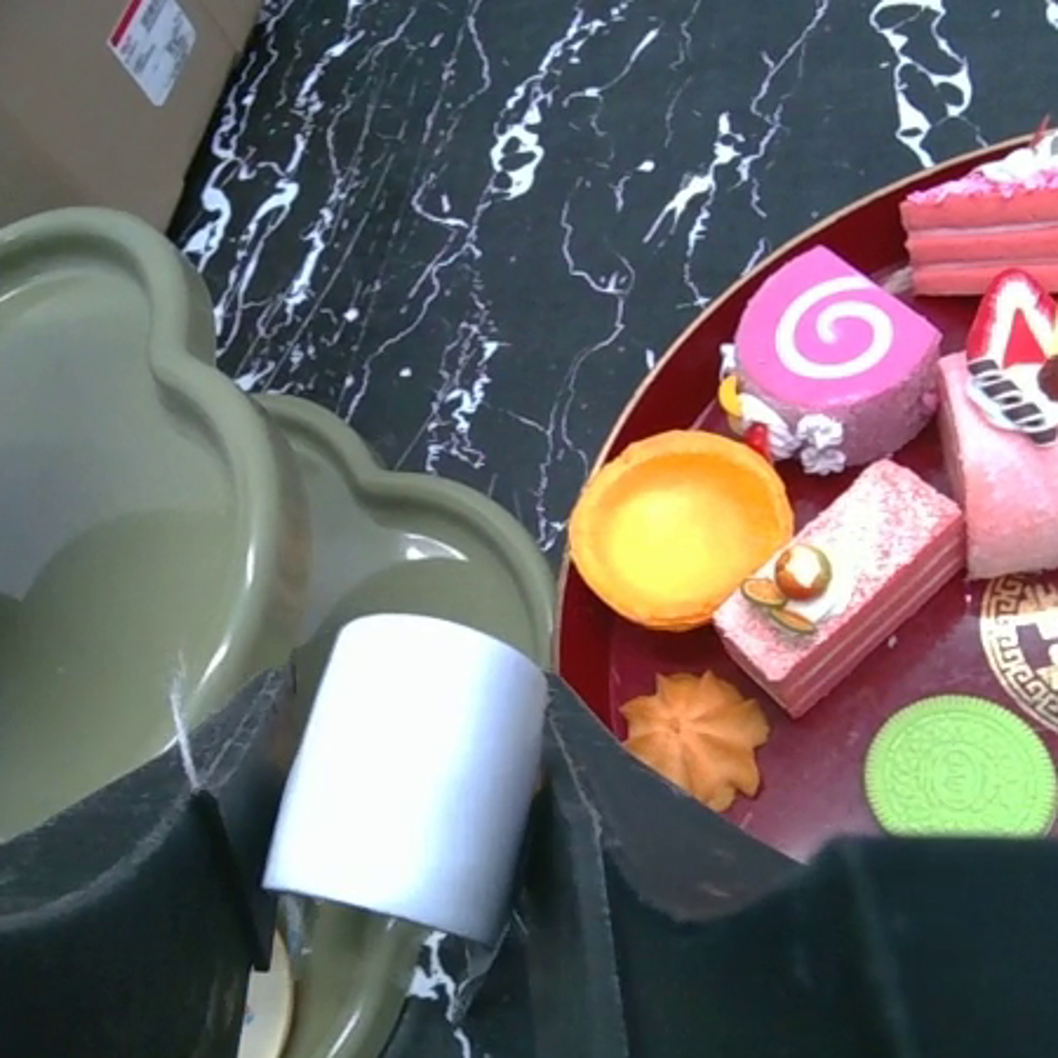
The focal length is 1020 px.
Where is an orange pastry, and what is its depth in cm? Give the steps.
Pixel: (694, 739)
Opposite edges: (648, 696), (759, 775)
Size in pixels = √((759 - 648)² + (775 - 696)²) = 136 px
Real size ≈ 3.8 cm
Distance from the camera = focal length × real size / size in pixels = 1020 × 3.8 / 136 = 28.5 cm
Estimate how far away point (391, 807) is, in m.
0.107
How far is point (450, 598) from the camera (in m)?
0.349
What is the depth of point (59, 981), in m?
0.057
